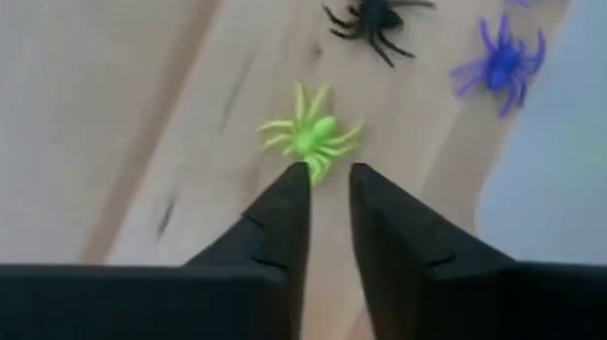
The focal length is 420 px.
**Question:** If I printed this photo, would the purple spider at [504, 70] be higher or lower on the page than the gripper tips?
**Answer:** higher

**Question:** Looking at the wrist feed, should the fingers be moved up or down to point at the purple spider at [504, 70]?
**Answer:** up

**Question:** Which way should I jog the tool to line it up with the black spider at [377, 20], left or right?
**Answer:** right

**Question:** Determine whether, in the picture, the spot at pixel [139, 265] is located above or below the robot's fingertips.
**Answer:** below

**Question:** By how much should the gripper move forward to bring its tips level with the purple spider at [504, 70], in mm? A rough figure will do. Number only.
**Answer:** 41

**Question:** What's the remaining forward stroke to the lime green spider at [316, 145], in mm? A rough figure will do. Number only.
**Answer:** 28

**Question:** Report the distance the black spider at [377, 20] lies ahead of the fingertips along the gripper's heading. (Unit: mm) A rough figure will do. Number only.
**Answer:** 40

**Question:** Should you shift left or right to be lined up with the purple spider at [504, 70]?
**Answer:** right

